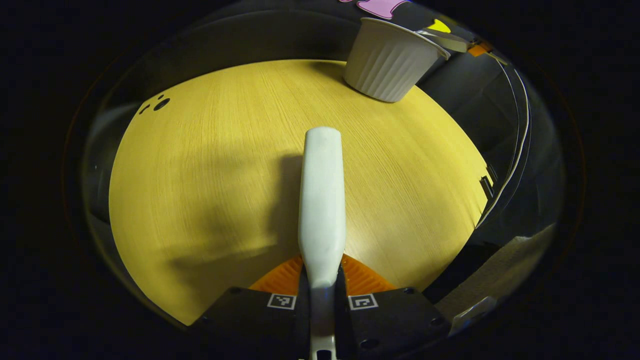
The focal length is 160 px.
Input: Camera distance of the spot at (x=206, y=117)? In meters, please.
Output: The distance from the camera to the spot at (x=206, y=117) is 0.199 meters.
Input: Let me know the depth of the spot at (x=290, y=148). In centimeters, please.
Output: The range from the camera to the spot at (x=290, y=148) is 21.1 centimeters.
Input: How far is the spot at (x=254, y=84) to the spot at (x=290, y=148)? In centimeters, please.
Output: The spot at (x=290, y=148) lies at a distance from the spot at (x=254, y=84) of about 21.4 centimeters.
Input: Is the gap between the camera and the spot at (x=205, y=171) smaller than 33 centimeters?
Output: yes
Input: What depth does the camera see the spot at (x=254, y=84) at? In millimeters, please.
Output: From the viewpoint of this photo, the spot at (x=254, y=84) is 257 millimeters away.
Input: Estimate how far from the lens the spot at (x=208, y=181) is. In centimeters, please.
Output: The distance from the camera to the spot at (x=208, y=181) is 16.5 centimeters.
